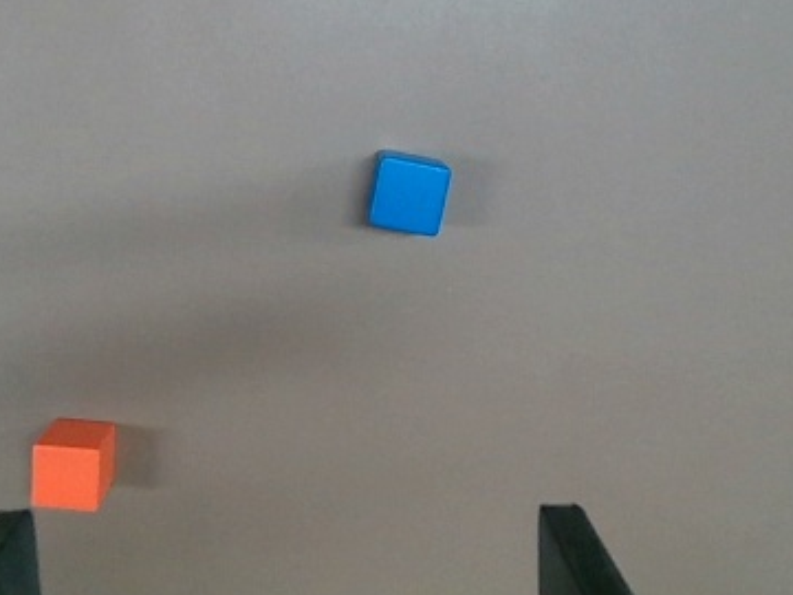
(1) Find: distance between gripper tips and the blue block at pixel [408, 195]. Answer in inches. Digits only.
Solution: 17.3
